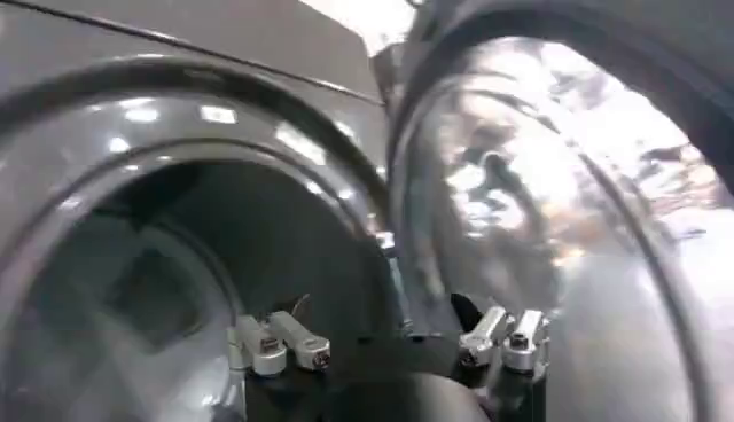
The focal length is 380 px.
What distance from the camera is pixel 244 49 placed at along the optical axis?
1.467 ft

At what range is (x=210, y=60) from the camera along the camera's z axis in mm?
404

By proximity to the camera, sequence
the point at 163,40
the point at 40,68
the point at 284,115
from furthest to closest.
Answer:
the point at 284,115, the point at 163,40, the point at 40,68

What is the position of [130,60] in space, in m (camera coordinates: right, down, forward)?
(-0.217, -0.142, 0.342)

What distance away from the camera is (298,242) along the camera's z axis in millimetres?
493

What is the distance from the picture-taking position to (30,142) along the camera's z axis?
0.269 metres

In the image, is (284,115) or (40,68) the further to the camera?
(284,115)

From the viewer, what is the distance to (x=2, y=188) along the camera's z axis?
0.242 metres

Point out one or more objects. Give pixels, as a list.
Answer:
- dryer door [551,217]

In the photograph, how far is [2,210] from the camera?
9.28 inches

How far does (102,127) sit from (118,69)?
0.058 meters

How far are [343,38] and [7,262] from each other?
535 mm

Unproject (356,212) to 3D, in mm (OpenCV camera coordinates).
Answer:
(-17, -5, 544)

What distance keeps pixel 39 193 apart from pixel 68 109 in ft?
0.269

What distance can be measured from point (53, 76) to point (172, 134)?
98 mm

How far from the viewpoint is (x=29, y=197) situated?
251mm

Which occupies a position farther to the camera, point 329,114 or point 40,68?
point 329,114

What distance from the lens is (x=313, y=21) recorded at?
1.856 ft
